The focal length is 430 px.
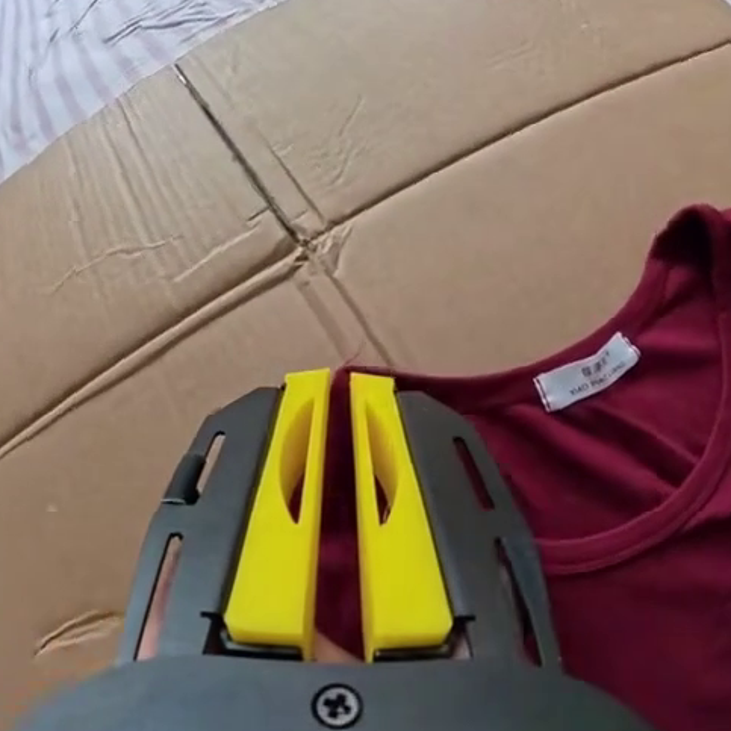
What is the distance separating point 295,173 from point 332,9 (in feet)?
0.864

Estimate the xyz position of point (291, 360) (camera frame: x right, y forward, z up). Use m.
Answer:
(-0.051, 0.294, 0.003)

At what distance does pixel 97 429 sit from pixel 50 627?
0.589 ft

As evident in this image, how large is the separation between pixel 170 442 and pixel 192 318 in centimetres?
9.6

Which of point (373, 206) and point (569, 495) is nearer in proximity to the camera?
point (569, 495)

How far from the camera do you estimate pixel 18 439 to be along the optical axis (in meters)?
0.291

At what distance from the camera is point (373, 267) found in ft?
1.015

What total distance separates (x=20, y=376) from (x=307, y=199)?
0.992 ft

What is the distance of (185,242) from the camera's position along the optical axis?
326 millimetres

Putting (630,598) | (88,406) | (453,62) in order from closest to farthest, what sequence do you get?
(630,598), (88,406), (453,62)

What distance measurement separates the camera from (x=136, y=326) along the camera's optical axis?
0.310m

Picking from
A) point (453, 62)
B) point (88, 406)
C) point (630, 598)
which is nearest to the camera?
point (630, 598)

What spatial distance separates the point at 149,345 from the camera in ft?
1.000

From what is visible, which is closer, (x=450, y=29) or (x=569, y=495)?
(x=569, y=495)

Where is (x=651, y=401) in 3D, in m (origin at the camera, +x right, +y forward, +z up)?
(0.200, 0.262, -0.024)

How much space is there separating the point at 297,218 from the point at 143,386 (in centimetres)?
17.8

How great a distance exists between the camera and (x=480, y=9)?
38.6 centimetres

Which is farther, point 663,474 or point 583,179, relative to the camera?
point 583,179

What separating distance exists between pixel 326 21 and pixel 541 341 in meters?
0.417

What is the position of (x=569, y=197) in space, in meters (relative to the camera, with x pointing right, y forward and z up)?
(0.169, 0.317, 0.137)

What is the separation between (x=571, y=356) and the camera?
0.275 metres

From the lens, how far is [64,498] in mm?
277

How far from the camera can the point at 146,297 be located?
315 millimetres
